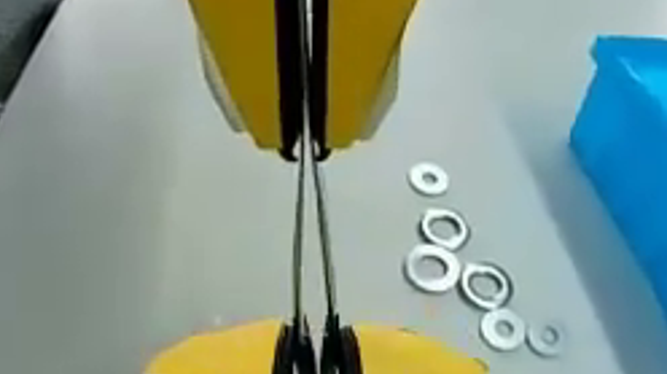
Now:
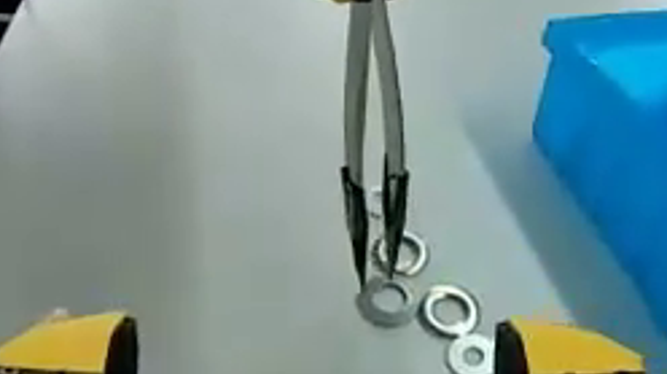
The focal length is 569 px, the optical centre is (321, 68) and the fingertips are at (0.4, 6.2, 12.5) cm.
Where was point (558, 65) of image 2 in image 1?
[601, 77]
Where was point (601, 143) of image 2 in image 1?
[629, 154]
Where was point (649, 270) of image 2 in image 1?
[663, 272]
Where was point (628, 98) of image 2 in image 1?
[663, 118]
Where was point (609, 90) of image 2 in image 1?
[646, 107]
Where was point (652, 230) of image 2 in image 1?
out of view
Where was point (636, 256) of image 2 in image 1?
[652, 258]
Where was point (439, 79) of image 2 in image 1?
[489, 74]
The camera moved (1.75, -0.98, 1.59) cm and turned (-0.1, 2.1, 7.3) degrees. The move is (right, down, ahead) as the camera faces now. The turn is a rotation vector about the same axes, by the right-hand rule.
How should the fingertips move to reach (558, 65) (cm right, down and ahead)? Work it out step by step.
In image 1: (601, 77)
Lens distortion: too large to triangulate
Depth ≈ 20.7 cm
Right of the camera ≈ 9.2 cm
Down from the camera ≈ -0.1 cm
From the fingertips = (right, down, depth) - fingertips = (9.2, -0.1, 20.7) - (0.4, 6.2, 12.5) = (8.8, -6.3, 8.2) cm
Would closing now pinch that exact spot? no
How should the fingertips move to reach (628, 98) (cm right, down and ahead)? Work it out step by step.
In image 1: (663, 118)
Lens distortion: too large to triangulate
Depth ≈ 16.8 cm
Right of the camera ≈ 10.1 cm
Down from the camera ≈ 1.0 cm
From the fingertips = (right, down, depth) - fingertips = (10.1, 1.0, 16.8) - (0.4, 6.2, 12.5) = (9.7, -5.2, 4.3) cm
Would closing now pinch that exact spot? no
